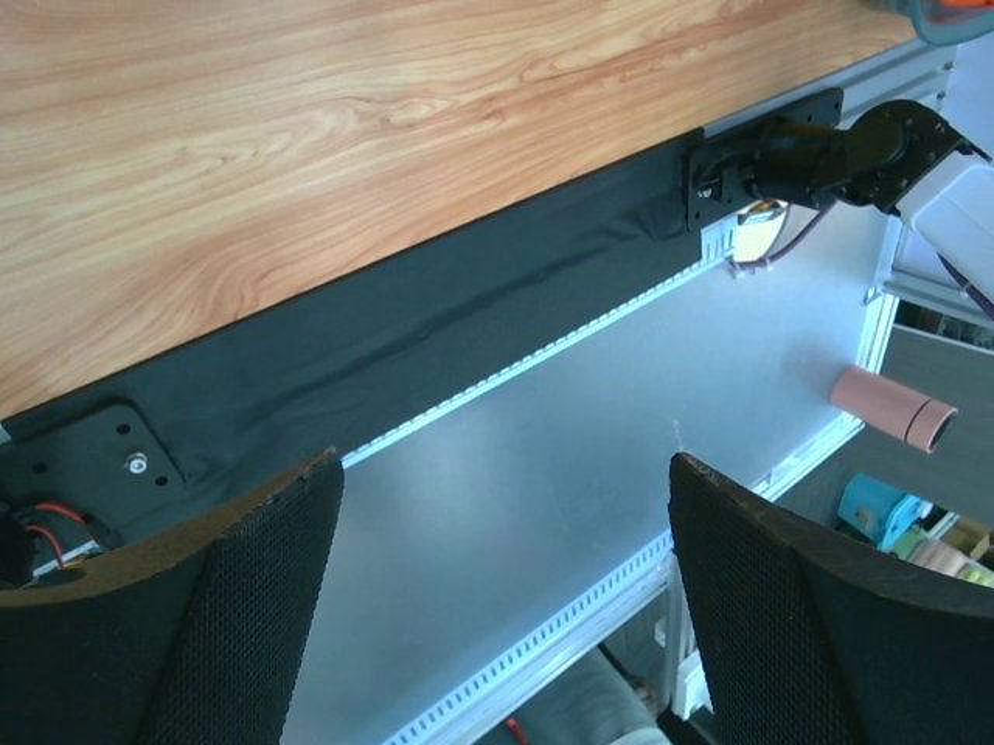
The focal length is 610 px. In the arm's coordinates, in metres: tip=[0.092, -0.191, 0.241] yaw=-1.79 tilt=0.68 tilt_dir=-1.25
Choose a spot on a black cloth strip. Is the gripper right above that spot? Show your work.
Black cloth strip: at (389, 357)
Going straight down, the gripper lands at: (252, 227)
Offset right in the image ≈ 0.068 m
Offset up in the image ≈ -0.098 m
Image right, in the arm's axes = (cos(yaw), sin(yaw)) = (cos(-1.79), sin(-1.79)) = (-0.217, -0.976)
Image up, in the arm's axes = (-sin(yaw), cos(yaw)) = (0.976, -0.217)
Move = offset right * image right + offset up * image up = 0.068 * (-0.217, -0.976) + (-0.098) * (0.976, -0.217) = (-0.110, -0.045) m
New position = tip + move = (0.092, -0.191) + (-0.110, -0.045) = (-0.018, -0.236) m
Length of the move = sqrt((-0.110)^2 + (-0.045)^2) = 0.119 m
Lined up (within 0.02 m)? 0.119 >= 0.02, so no
